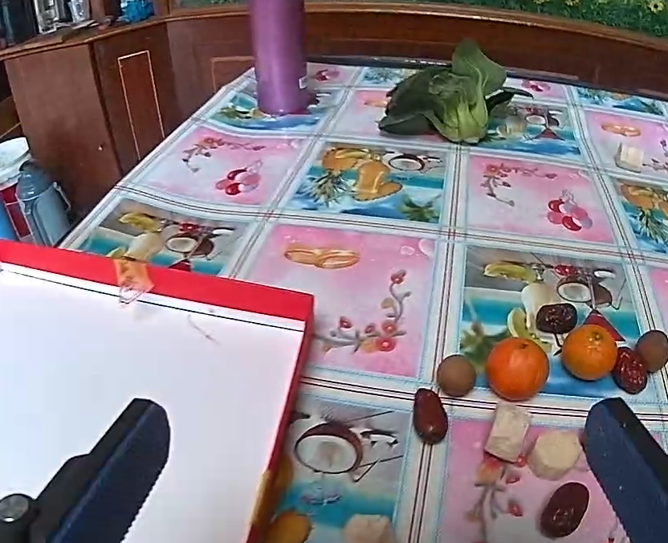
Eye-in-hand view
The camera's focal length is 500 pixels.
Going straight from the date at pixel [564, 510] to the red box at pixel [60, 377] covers 0.28 meters.
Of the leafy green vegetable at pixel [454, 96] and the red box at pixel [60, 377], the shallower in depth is the red box.
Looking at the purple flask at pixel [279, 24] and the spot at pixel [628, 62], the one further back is the spot at pixel [628, 62].
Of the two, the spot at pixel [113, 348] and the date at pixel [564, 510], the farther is the spot at pixel [113, 348].
